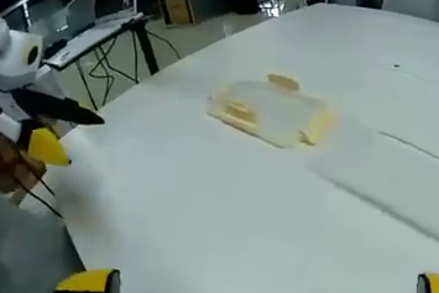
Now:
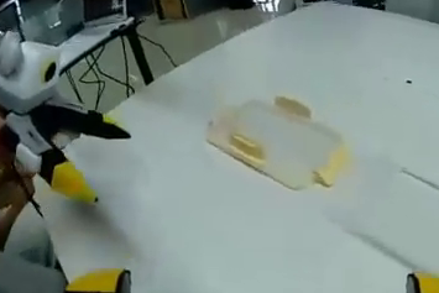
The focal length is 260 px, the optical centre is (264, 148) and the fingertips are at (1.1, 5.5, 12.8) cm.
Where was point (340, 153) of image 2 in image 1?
[324, 117]
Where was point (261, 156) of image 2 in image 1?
[252, 120]
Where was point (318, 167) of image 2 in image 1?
[304, 129]
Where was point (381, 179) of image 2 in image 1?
[363, 140]
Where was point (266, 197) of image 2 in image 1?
[255, 153]
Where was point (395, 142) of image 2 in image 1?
[379, 112]
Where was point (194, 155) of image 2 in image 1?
[192, 123]
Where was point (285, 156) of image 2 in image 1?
[274, 120]
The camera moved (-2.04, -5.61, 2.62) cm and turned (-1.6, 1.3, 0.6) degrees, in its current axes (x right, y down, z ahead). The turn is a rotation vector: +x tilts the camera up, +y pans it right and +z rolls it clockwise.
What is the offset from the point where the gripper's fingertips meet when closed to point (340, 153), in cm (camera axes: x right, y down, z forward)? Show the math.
Same point in image 1: (324, 117)
Lens distortion: small
With the camera's turn undone = (324, 117) rotated by (1.6, -1.3, -0.6) degrees = (318, 109)
Parallax in y = 109 - 153 = -44 px
Pixels from centre = 109 - 148 = -39 px
Depth = (focal length * move down - pixels from centre * move ahead) / parallax = (260 * (-5.61) - (-39) * 2.62) / (-44) = (-1458.6 - (-102.18)) / (-44) = -1356.42 / (-44) = 30.8 cm
Right of the camera ≈ 9.3 cm
Down from the camera ≈ 0.6 cm
From the fingertips = (right, down, depth) - fingertips = (9.3, 0.6, 30.8) - (1.1, 5.5, 12.8) = (8.2, -4.9, 18.0) cm
Would the fingertips close on that exact spot? no
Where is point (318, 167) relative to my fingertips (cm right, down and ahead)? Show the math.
Same point in image 1: (304, 129)
Lens distortion: small
With the camera's turn undone = (304, 129) rotated by (1.6, -1.3, -0.6) degrees = (298, 121)
Parallax in y = 121 - 167 = -46 px
Pixels from centre = 121 - 148 = -27 px
Depth = (focal length * move down - pixels from centre * move ahead) / parallax = (260 * (-5.61) - (-27) * 2.62) / (-46) = (-1458.6 - (-70.74)) / (-46) = -1387.86 / (-46) = 30.2 cm
Right of the camera = (x - centre x) * depth / focal length = (318 - 264) * 30.2 / 260 = 6.3 cm
Down from the camera = (y - centre y) * depth / focal length = (167 - 148) * 30.2 / 260 = 2.2 cm
From the fingertips = (right, down, depth) - fingertips = (6.3, 2.2, 30.2) - (1.1, 5.5, 12.8) = (5.2, -3.3, 17.4) cm
Would the fingertips close on that exact spot? no
